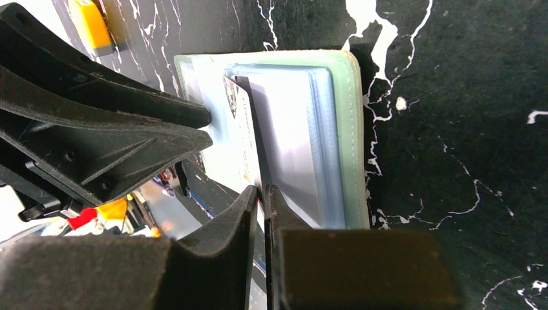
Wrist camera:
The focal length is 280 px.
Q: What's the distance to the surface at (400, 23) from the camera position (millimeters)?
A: about 84 mm
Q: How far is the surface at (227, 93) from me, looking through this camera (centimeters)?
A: about 16 cm
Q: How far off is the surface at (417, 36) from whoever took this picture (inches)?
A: about 3 in
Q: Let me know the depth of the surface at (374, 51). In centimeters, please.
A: about 9 cm
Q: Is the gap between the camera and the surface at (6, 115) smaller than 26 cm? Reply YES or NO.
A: YES
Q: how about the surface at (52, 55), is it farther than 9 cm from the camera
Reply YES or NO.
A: YES
